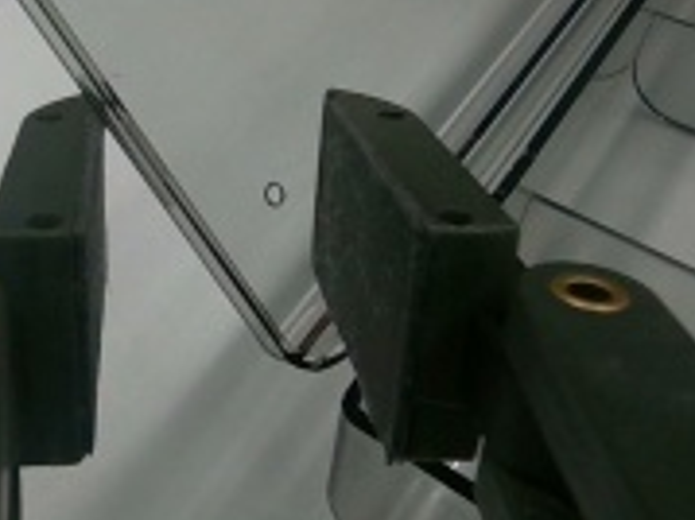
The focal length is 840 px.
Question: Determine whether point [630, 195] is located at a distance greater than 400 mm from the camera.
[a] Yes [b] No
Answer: [b]

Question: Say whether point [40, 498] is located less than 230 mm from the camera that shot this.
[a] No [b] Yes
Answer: [b]

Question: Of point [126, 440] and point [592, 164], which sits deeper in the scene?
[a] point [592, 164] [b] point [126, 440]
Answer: [a]

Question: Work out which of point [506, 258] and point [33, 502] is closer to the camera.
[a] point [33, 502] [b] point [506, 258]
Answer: [b]

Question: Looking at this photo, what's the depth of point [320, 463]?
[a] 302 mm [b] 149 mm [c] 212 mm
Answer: [b]

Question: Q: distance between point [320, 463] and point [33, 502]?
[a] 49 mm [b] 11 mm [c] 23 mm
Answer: [a]

